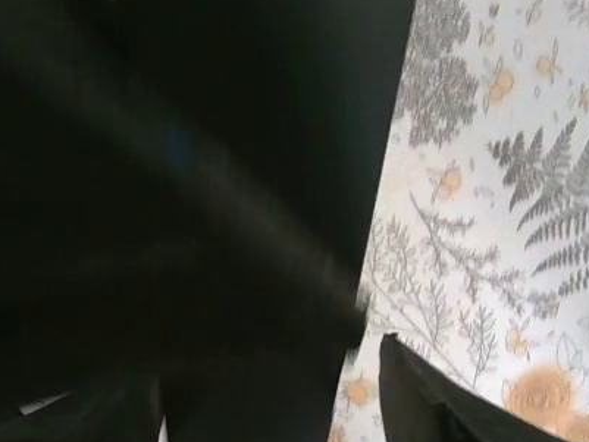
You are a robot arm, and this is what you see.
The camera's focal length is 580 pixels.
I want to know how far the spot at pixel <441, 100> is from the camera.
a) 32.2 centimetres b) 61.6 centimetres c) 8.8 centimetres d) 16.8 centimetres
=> a
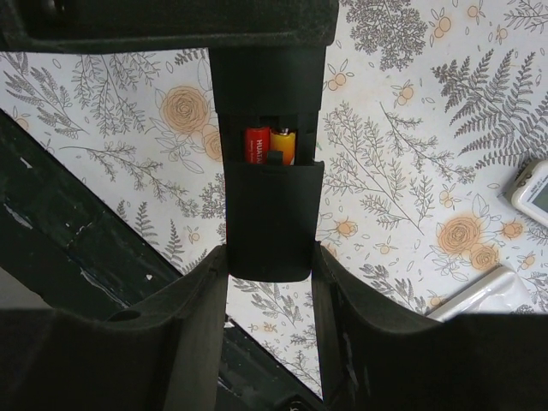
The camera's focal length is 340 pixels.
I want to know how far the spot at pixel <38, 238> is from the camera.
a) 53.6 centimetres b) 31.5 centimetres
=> b
